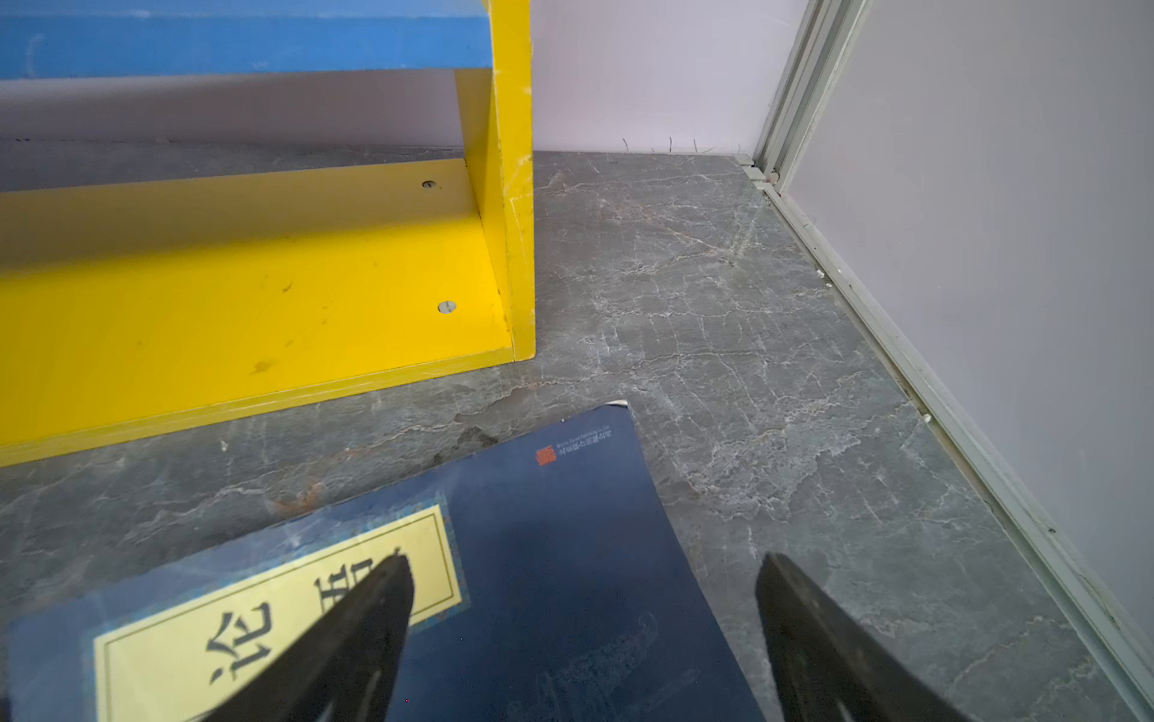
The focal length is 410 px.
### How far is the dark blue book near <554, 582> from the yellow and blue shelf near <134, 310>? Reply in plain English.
Just about 24.8 cm.

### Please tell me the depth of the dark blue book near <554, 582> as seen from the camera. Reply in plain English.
Around 14.3 cm.

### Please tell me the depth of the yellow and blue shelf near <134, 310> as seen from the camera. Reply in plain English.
Close to 20.8 cm.

